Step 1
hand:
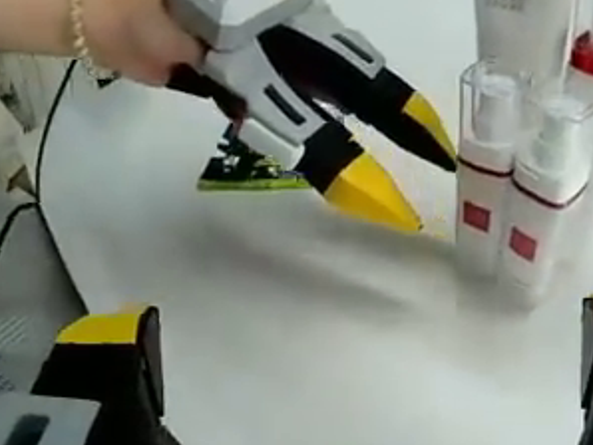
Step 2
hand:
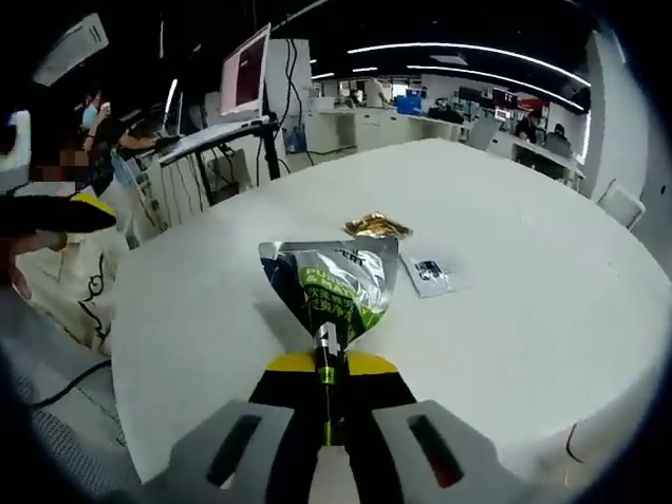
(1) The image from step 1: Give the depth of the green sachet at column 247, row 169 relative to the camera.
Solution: 34.7 cm.
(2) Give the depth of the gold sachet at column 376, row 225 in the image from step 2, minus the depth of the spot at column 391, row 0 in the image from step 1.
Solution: -34.4 cm.
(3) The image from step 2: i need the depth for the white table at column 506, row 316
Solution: 15.4 cm.
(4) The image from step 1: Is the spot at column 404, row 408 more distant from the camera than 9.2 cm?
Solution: Yes.
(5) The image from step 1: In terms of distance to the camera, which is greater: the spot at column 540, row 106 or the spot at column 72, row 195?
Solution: The spot at column 72, row 195.
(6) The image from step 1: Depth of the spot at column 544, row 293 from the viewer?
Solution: 20.4 cm.
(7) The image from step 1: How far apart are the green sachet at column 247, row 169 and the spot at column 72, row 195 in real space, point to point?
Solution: 19.0 cm.
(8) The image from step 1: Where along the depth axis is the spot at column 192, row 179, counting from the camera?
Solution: 35.8 cm.
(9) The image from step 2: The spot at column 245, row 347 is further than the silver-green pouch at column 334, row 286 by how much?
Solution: 2.8 cm.
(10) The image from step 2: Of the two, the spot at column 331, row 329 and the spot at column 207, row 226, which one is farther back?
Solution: The spot at column 207, row 226.
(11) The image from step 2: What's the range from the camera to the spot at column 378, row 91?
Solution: 362.3 cm.
